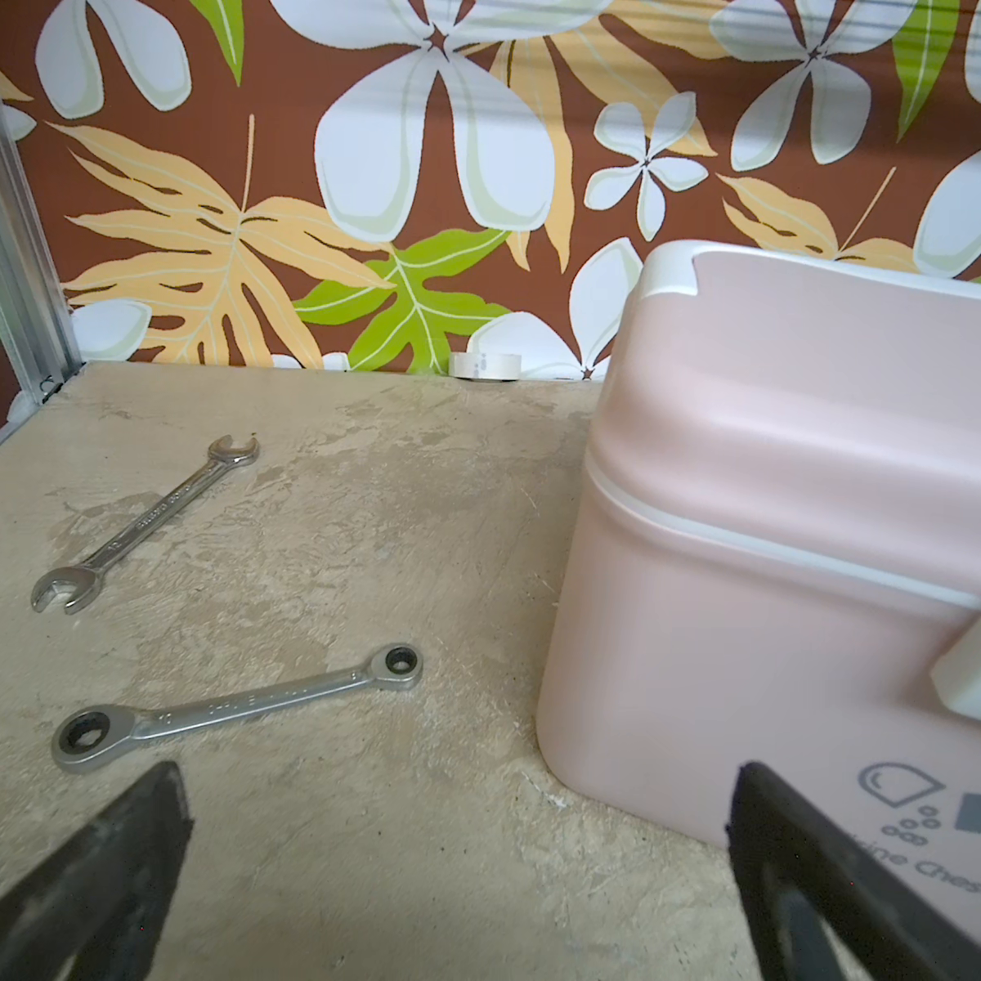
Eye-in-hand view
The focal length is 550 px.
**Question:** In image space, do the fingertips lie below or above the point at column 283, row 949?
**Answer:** above

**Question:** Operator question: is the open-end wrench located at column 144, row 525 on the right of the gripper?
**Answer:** no

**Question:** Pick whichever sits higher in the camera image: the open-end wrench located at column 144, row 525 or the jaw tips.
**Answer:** the open-end wrench located at column 144, row 525

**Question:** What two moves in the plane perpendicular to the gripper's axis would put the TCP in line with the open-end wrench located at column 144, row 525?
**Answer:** left: 172mm; down: 66mm

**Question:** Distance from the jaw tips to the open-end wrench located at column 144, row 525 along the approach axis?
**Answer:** around 196mm

